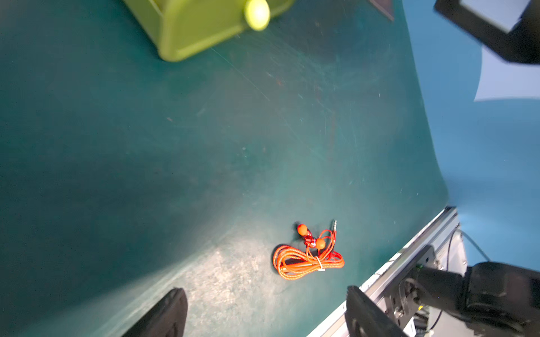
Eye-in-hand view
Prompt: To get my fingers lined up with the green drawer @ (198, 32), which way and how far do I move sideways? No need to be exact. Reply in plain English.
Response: The TCP must translate sideways to align with the green drawer @ (198, 32), by 6 cm to the left.

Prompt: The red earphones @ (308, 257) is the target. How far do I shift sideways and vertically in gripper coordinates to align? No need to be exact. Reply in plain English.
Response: The in-plane displacement from the gripper axis to the red earphones @ (308, 257) amounts to 5 cm to the right and 9 cm down.

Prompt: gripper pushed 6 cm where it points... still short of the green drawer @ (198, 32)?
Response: Yes

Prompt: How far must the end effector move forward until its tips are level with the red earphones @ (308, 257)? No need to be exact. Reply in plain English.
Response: To be level with the red earphones @ (308, 257), the gripper must still advance 9 cm.

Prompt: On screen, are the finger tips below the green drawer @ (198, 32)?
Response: Yes.

